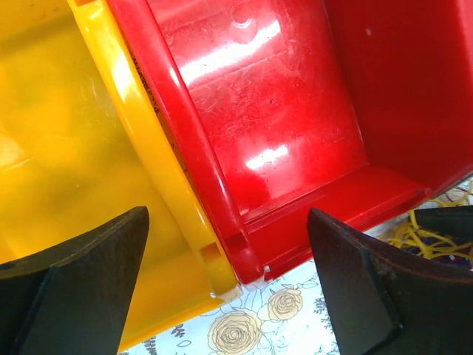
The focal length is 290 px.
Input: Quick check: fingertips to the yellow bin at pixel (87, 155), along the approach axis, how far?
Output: 2.9 cm
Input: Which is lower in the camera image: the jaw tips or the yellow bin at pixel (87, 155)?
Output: the jaw tips
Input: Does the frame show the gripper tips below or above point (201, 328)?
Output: above
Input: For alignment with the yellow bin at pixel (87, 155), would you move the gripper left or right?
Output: left
